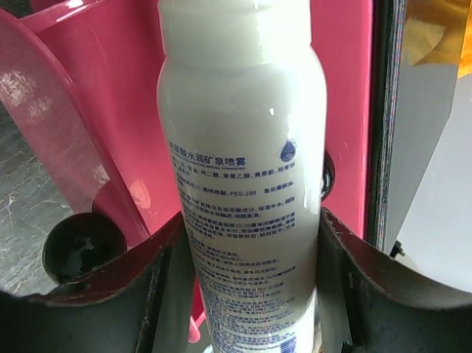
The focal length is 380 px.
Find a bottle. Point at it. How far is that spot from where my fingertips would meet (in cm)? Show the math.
Where the fingertips would meet: pixel (256, 217), depth ≈ 14.9 cm
Bottle: pixel (240, 177), depth ≈ 9.4 cm
Forward = object depth - fingertip depth = 9.4 - 14.9 = -5.5 cm
Right of the fingertips ≈ -0.3 cm
Down from the fingertips ≈ -1.6 cm
Total distance = √(forward² + right² + down²) = √((-5.5)² + (-0.3)² + (-1.6)²) = 5.7 cm
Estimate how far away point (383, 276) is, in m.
0.081
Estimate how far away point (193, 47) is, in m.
0.083
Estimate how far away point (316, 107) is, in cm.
9.4
